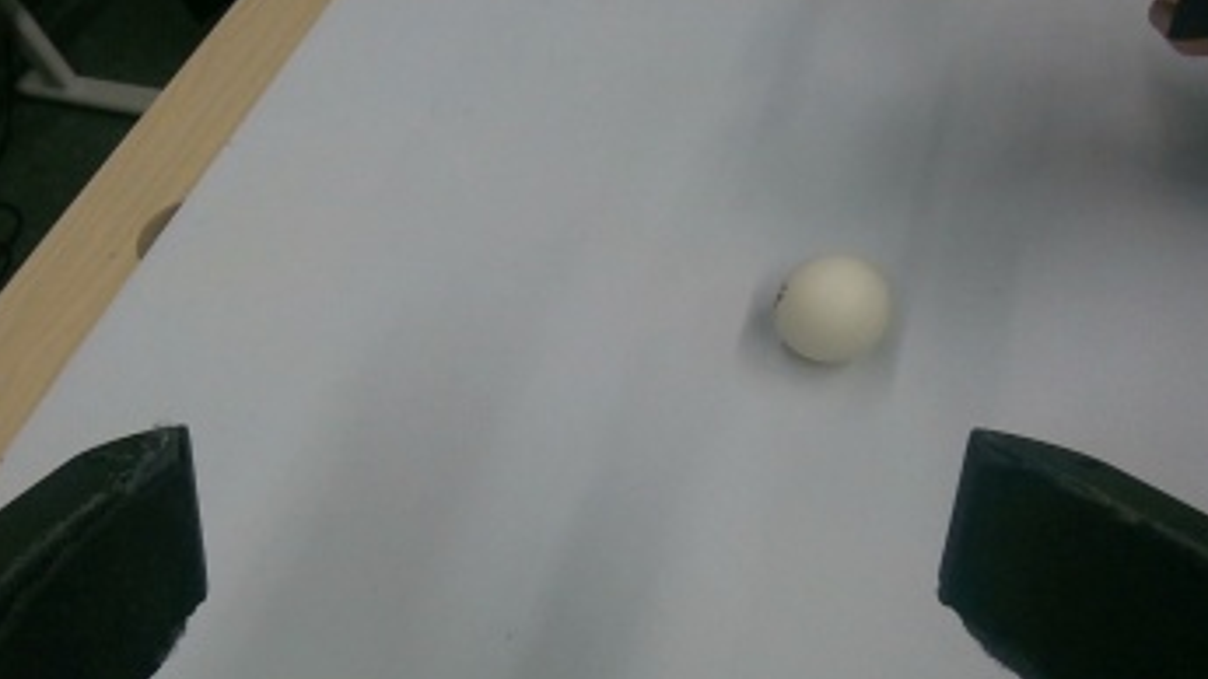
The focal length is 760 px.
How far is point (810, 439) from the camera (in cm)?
28.2
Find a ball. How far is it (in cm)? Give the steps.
Location: (835, 306)
Edges: (829, 257), (829, 365)
Size in the image = 365 − 257 = 108 px
Actual size ≈ 3.9 cm
Depth = focal length × actual size ÷ size in the image = 760 × 3.9 ÷ 108 = 27.4 cm
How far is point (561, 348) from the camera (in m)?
0.319
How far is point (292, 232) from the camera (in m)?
0.378
